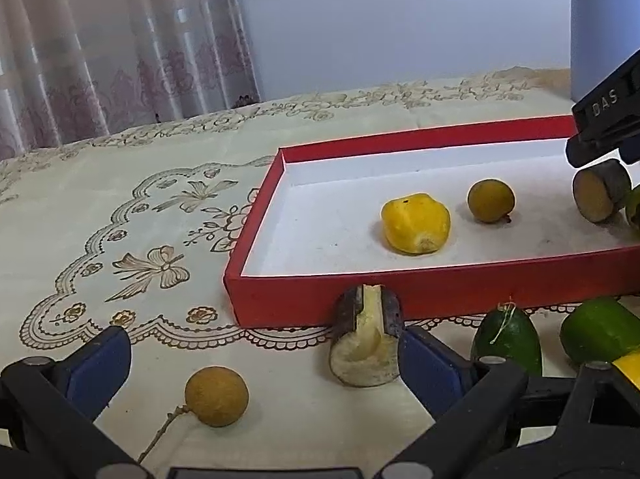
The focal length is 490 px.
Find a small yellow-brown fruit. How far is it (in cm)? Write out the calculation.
Pixel: (216, 392)
Edges: (194, 373), (239, 417)
Span in the image = sqrt((239 - 194)^2 + (417 - 373)^2) = 63 px
Real span ≈ 2.7 cm
Distance = focal length * real span / span in the image = 490 * 2.7 / 63 = 21.0 cm
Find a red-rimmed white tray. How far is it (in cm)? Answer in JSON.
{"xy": [310, 236], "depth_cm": 32.9}
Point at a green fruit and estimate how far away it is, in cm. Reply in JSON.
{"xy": [506, 333], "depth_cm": 17.0}
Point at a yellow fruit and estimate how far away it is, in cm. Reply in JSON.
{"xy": [416, 221], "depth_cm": 27.7}
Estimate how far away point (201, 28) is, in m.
1.281
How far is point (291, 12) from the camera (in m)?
1.288
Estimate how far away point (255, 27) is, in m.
1.363
